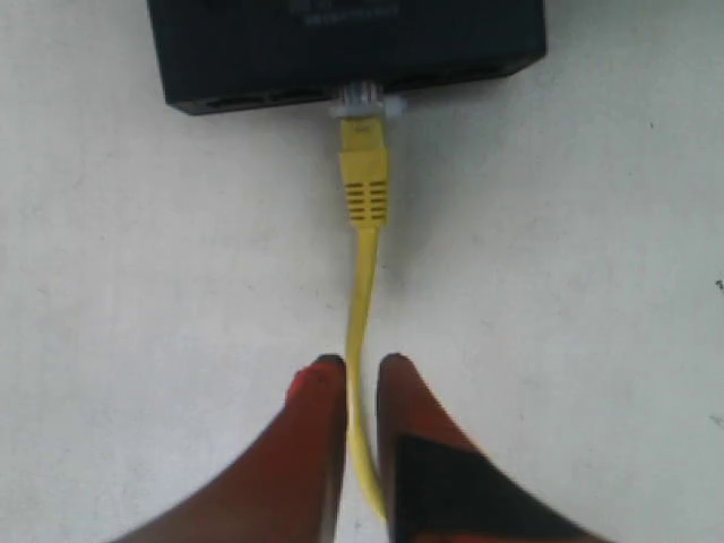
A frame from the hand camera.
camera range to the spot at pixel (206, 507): 63mm
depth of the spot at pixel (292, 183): 145mm
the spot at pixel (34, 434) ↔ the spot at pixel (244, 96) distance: 106mm
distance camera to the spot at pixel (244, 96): 119mm
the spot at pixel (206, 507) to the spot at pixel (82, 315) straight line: 99mm
